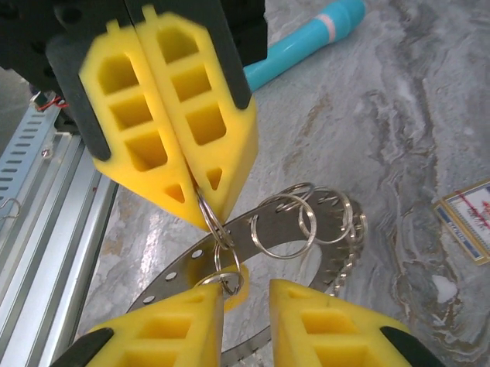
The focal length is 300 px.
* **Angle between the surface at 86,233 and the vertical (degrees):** 89
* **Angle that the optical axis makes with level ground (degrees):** 60
